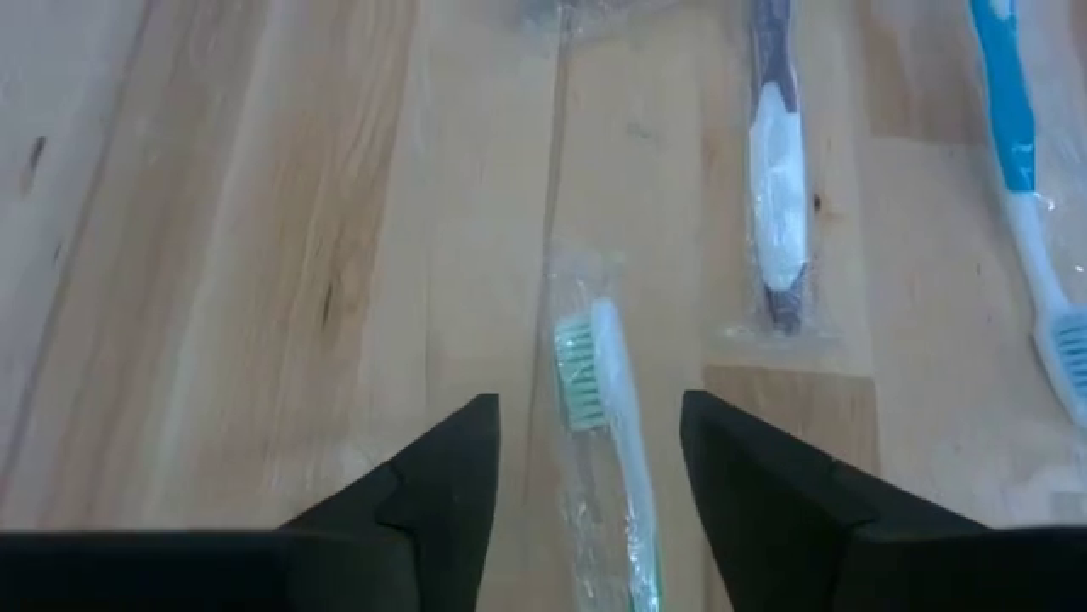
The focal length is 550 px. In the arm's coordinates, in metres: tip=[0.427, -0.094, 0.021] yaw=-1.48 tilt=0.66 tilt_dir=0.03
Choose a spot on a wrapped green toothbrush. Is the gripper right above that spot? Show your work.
Wrapped green toothbrush: at (598, 427)
Where the gripper would land: (583, 423)
Gap right in the picture ≈ 0.004 m
Gap up in the picture ≈ -0.001 m
Picture right, in the arm's axes = (cos(yaw), sin(yaw)) = (cos(-1.48), sin(-1.48)) = (0.091, -0.996)
Picture up, in the arm's axes = (-sin(yaw), cos(yaw)) = (0.996, 0.091)
Move = gap right * picture right + gap up * picture up = 0.004 * (0.091, -0.996) + (-0.001) * (0.996, 0.091) = (-0.001, -0.004) m
Goal = tip + move = (0.427, -0.094) + (-0.001, -0.004) = (0.426, -0.098) m
Length of the move = sqrt((-0.001)^2 + (-0.004)^2) = 0.004 m
Lined up (within 0.02 m)? 0.004 < 0.02, so yes
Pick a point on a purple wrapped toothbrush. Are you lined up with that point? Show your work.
Purple wrapped toothbrush: at (773, 170)
Where the gripper would land: (583, 423)
Gap right in the picture ≈ 0.053 m
Gap up in the picture ≈ 0.066 m
Picture right, in the arm's axes = (cos(yaw), sin(yaw)) = (cos(-1.48), sin(-1.48)) = (0.091, -0.996)
Picture up, in the arm's axes = (-sin(yaw), cos(yaw)) = (0.996, 0.091)
Move = gap right * picture right + gap up * picture up = 0.053 * (0.091, -0.996) + 0.066 * (0.996, 0.091) = (0.071, -0.047) m
Goal = tip + move = (0.427, -0.094) + (0.071, -0.047) = (0.498, -0.141) m
Length of the move = sqrt(0.071^2 + (-0.047)^2) = 0.085 m
Lined up (within 0.02 m)? 0.085 >= 0.02, so no
